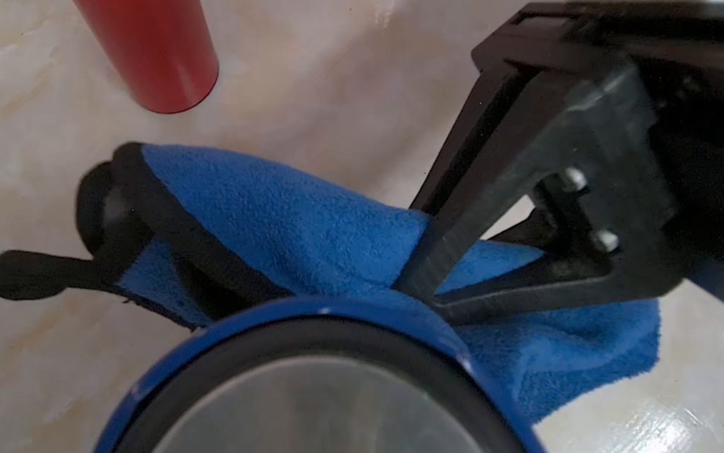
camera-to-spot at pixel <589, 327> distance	16.0 centimeters
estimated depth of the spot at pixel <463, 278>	14.3 centimeters
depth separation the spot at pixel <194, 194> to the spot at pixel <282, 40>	20.7 centimeters
